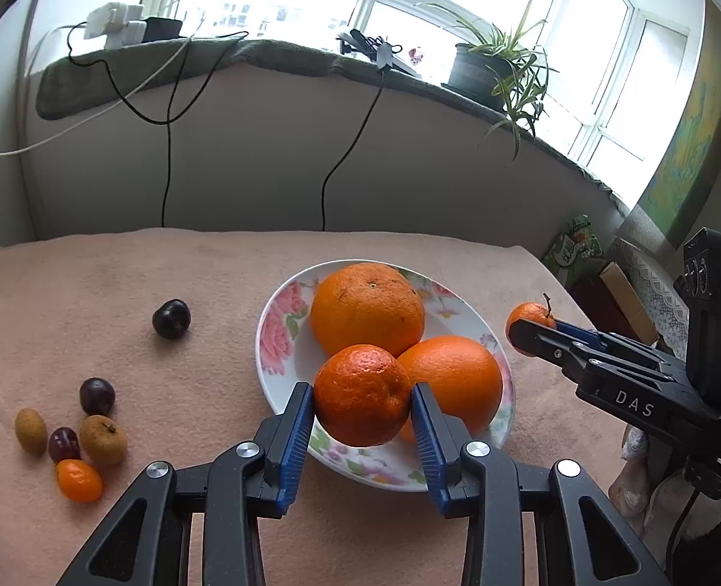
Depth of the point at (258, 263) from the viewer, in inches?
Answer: About 10.4 inches.
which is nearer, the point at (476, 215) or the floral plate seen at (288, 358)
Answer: The floral plate seen at (288, 358).
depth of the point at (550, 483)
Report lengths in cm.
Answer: About 5.9 centimeters.
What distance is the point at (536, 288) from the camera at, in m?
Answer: About 0.387 meters.
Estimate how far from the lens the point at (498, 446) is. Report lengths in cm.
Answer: About 15.8 centimeters.
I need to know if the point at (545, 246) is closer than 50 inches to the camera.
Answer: Yes.
